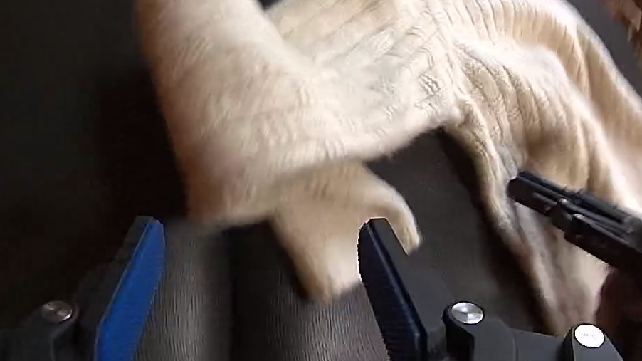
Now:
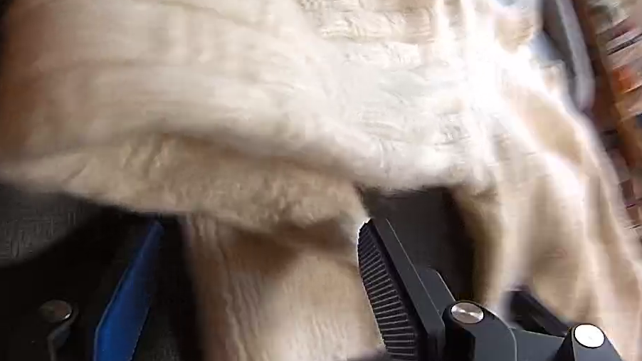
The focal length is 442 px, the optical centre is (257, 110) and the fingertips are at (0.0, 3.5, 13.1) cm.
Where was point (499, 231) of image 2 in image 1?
[484, 145]
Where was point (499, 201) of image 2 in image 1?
[478, 124]
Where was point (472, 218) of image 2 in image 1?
[461, 139]
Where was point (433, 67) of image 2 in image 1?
[404, 40]
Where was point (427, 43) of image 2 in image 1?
[393, 24]
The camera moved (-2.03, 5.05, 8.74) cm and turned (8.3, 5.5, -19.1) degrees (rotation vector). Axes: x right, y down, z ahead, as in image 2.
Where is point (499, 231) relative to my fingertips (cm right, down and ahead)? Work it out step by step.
Same point in image 1: (484, 145)
Lens distortion: too large to triangulate
Depth by eye ≈ 22.5 cm
Right of the camera ≈ 14.2 cm
Down from the camera ≈ 7.2 cm
From the fingertips = (right, down, depth) − fingertips = (14.2, 7.2, 22.5) − (0.0, 3.5, 13.1) = (14.2, 3.7, 9.4) cm
Is that point where the fingertips would close? no
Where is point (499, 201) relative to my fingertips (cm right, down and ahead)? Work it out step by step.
Same point in image 1: (478, 124)
Lens distortion: too large to triangulate
Depth by eye ≈ 23.2 cm
Right of the camera ≈ 14.5 cm
Down from the camera ≈ 5.5 cm
From the fingertips = (right, down, depth) − fingertips = (14.5, 5.5, 23.2) − (0.0, 3.5, 13.1) = (14.5, 2.0, 10.1) cm
Is that point where the fingertips would close? no
